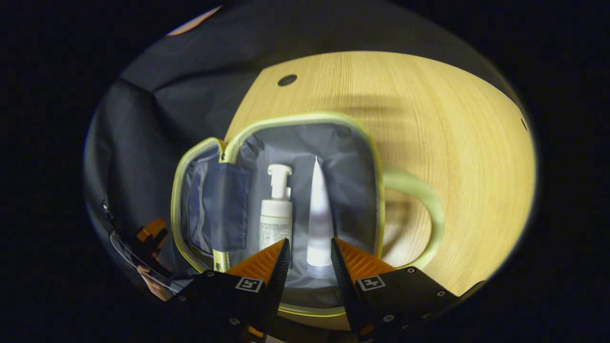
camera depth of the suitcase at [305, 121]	185 millimetres
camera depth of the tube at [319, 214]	174 millimetres
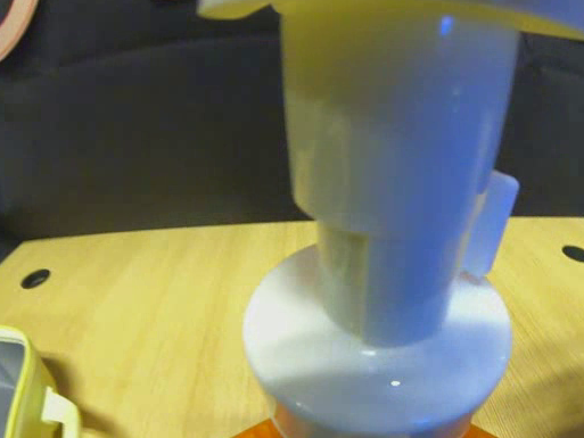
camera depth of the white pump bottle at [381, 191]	49 millimetres
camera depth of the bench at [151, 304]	410 millimetres
